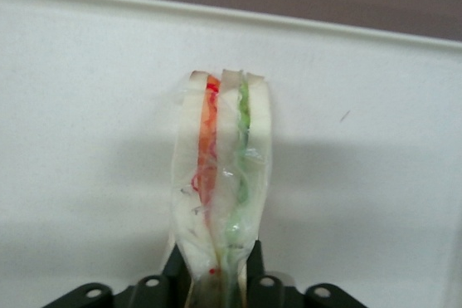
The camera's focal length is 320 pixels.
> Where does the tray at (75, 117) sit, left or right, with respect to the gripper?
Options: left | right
left
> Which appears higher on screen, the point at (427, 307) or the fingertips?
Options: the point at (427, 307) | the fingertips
the fingertips
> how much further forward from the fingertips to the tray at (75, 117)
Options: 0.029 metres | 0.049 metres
0.049 metres
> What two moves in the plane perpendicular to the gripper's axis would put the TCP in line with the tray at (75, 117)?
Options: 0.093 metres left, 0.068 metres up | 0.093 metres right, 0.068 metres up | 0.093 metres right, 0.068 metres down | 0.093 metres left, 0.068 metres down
0.093 metres left, 0.068 metres up
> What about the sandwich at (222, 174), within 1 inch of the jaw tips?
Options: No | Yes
No
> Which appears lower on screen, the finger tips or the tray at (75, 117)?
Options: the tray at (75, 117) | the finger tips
the finger tips
